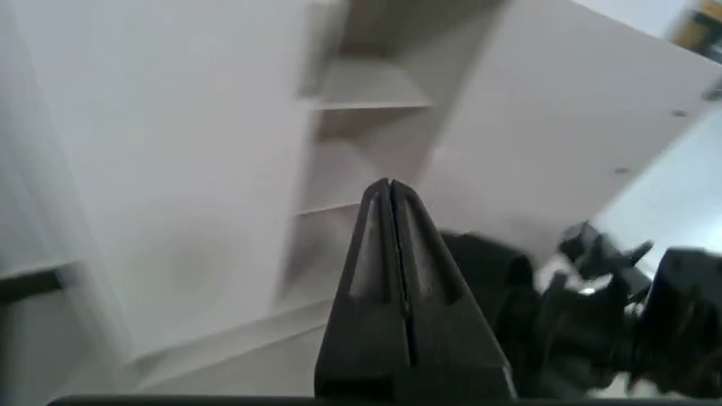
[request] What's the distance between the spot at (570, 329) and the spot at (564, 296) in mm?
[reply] 31 millimeters
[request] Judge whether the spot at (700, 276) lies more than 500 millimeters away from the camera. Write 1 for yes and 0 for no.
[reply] 0
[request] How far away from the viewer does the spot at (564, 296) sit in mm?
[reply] 348 millimeters
